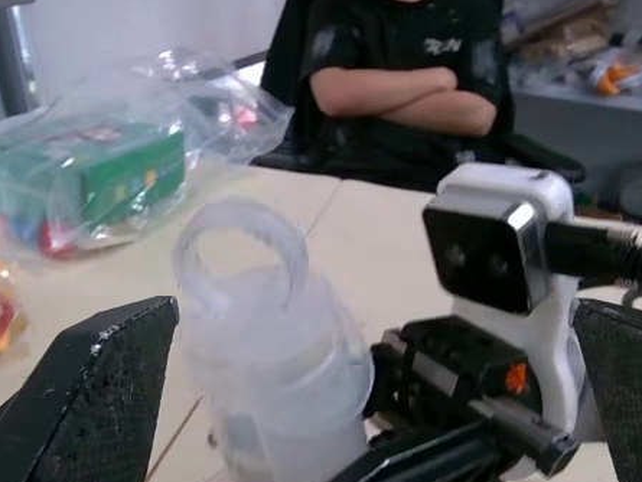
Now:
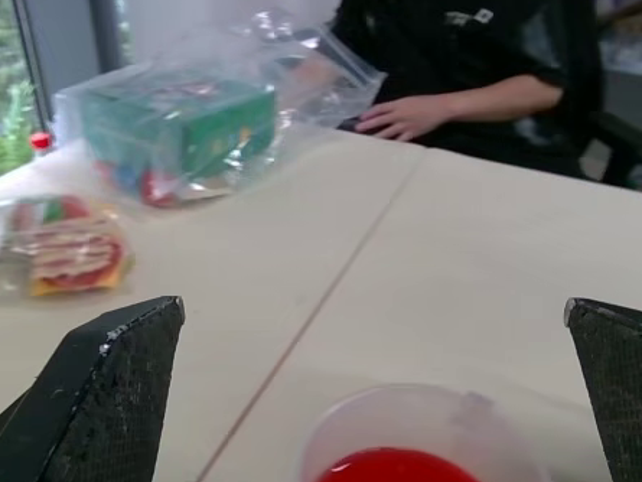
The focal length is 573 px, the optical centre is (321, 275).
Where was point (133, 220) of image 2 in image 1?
[30, 275]
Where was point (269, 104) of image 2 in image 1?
[175, 145]
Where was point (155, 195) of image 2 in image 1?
[53, 247]
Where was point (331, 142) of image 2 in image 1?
[243, 179]
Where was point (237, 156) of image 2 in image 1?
[142, 200]
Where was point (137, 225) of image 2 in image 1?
[34, 281]
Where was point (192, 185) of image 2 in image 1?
[95, 233]
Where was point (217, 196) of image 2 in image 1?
[122, 244]
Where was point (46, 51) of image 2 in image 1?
out of view
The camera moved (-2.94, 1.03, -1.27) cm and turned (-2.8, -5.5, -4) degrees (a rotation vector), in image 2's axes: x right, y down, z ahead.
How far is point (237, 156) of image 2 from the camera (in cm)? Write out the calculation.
In image 1: (142, 200)
Lens distortion: small
Without the rotation = (142, 200) rotated by (2.8, 5.5, 4) degrees = (206, 163)
Disparity in x = 206 − 237 = -31 px
Pixels from centre = 206 − 321 = -115 px
Depth = (focal length × move right − pixels from centre × move ahead) ÷ disparity = (573 × (-2.94) − (-115) × (-1.27)) ÷ (-31) = (-1684.62 − 146.05) ÷ (-31) = -1830.67 ÷ (-31) = 59.1 cm
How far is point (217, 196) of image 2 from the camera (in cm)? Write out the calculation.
In image 1: (122, 244)
Lens distortion: small
Without the rotation = (122, 244) rotated by (2.8, 5.5, 4) degrees = (185, 205)
Disparity in x = 185 − 217 = -32 px
Pixels from centre = 185 − 321 = -136 px
Depth = (focal length × move right − pixels from centre × move ahead) ÷ disparity = (573 × (-2.94) − (-136) × (-1.27)) ÷ (-32) = (-1684.62 − 172.72) ÷ (-32) = -1857.34 ÷ (-32) = 58.0 cm
